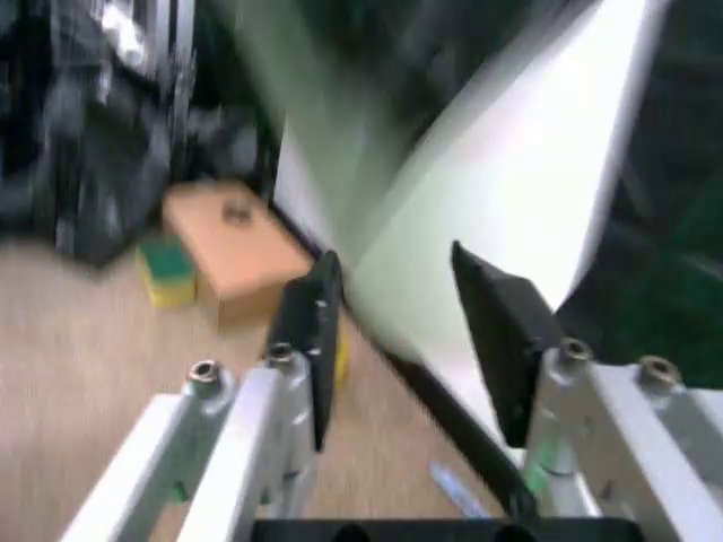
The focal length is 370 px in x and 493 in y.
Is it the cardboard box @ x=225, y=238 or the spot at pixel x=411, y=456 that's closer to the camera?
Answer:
Going with the spot at pixel x=411, y=456.
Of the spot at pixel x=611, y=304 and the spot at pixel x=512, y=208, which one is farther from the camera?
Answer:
It's the spot at pixel x=512, y=208.
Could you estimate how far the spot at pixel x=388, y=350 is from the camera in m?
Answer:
Close to 0.646 metres.
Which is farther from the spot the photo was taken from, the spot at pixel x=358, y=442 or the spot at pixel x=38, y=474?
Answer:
The spot at pixel x=358, y=442 sits farther back.
